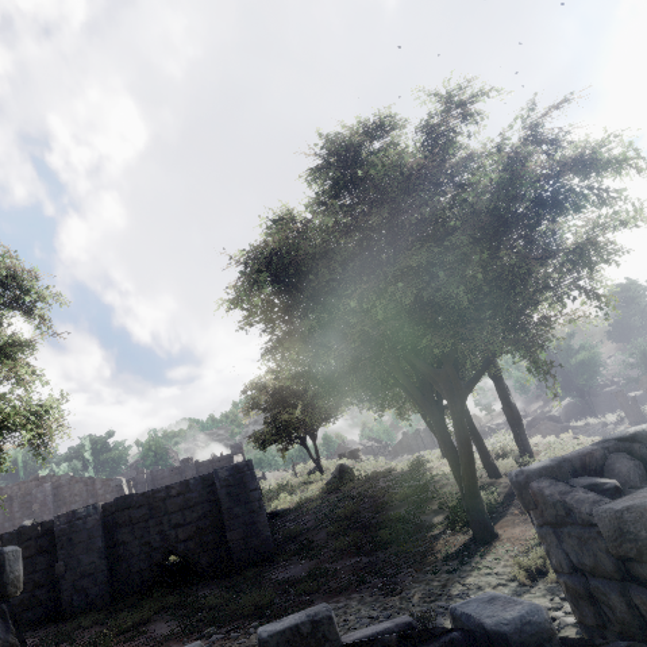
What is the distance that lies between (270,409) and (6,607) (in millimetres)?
29593

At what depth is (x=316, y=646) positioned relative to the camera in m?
2.75

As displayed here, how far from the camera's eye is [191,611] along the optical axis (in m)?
9.30

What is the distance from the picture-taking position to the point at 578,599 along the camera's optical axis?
3855 mm

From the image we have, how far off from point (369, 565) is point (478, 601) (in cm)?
706

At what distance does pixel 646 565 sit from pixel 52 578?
597 inches

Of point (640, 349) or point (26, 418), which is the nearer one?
point (26, 418)

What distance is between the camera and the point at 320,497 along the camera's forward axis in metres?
19.7

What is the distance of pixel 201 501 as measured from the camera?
13665mm

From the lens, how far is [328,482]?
21.8 meters

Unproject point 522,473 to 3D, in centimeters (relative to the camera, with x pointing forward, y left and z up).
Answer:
(423, -194, -149)

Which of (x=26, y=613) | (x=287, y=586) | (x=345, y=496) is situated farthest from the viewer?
(x=345, y=496)

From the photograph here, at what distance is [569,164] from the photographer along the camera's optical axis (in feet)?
20.4

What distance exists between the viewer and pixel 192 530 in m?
13.3

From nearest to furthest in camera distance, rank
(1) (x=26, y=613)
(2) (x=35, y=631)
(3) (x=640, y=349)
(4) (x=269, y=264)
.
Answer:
(4) (x=269, y=264) → (2) (x=35, y=631) → (1) (x=26, y=613) → (3) (x=640, y=349)

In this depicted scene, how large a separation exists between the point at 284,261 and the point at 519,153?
18.3ft

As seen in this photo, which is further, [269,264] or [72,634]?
[72,634]

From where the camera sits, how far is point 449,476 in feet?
49.9

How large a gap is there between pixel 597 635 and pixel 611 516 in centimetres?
141

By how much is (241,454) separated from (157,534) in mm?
26537

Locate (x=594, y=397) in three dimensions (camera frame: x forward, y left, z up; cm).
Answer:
(7339, -4506, -1277)

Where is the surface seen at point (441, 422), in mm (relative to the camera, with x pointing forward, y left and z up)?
(10421, -2813, -2428)

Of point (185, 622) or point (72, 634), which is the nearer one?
point (185, 622)
